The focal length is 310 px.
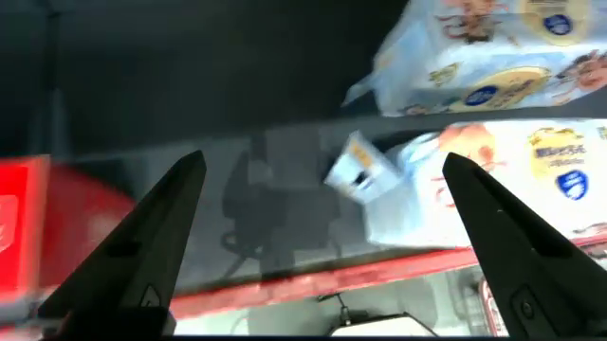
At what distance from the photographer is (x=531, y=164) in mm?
202

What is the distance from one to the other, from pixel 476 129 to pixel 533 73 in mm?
94

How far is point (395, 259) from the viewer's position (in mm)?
278

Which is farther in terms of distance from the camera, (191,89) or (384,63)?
(191,89)

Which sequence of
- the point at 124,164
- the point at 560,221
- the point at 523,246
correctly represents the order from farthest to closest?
the point at 124,164, the point at 560,221, the point at 523,246

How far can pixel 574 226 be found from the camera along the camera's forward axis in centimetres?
20.0

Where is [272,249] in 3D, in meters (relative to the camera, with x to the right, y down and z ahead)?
(-0.029, 0.064, 0.269)

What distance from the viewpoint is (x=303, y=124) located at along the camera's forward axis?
1.016ft

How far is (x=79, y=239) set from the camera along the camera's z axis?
177 mm

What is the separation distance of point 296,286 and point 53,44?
1.119 ft

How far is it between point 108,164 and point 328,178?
0.201m

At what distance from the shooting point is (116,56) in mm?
316

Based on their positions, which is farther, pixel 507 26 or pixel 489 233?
pixel 507 26

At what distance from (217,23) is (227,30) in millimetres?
13

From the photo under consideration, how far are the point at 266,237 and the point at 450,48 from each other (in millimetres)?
205

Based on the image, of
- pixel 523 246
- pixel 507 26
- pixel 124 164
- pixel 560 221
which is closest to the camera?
pixel 523 246

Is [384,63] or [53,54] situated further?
[53,54]

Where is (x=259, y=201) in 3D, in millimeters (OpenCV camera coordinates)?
(-42, 24, 282)

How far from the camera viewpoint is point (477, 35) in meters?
0.225

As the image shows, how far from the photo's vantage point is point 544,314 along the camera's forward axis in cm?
7.4

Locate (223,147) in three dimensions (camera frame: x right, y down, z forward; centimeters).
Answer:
(-7.8, -2.6, 29.5)

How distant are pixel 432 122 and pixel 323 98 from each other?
11.0 cm

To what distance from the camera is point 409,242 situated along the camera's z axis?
0.217m
